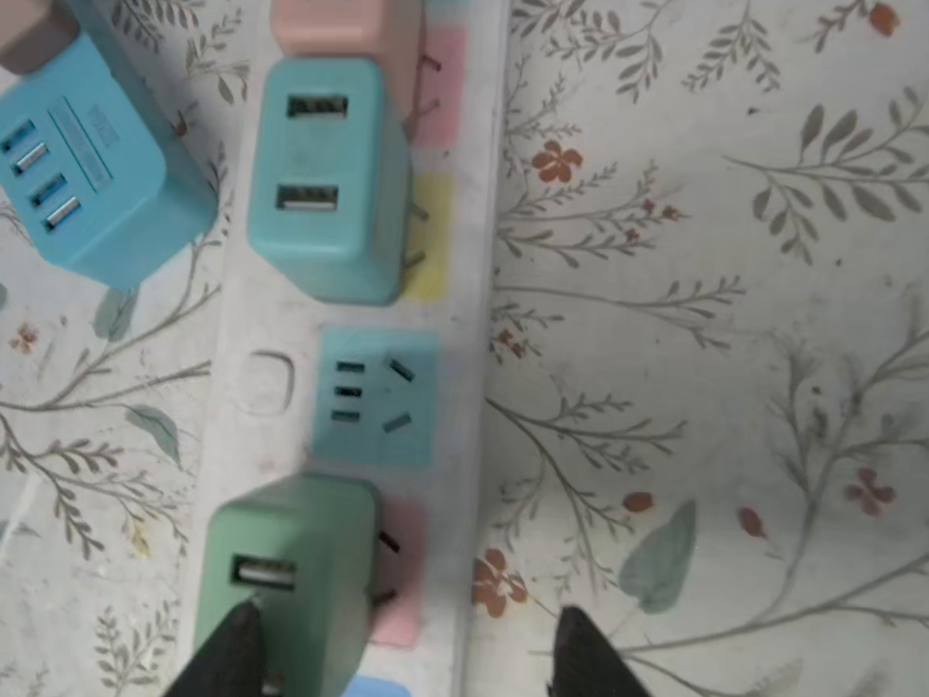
**Question:** Which way must the blue power strip at (101, 198) move to reach the green plug, left or right?
**Answer:** Right

**Question:** Judging by the photo, is the white power strip at (472, 379) more to the left or more to the right than the green plug?
**Answer:** Right

**Question:** For the green plug to reach the teal charger, which vertical direction in the image does it need to move?
**Answer:** Up

**Question:** Imagine someone sliding the blue power strip at (101, 198) over to the empty teal socket. Right or left, in the image?
**Answer:** Right

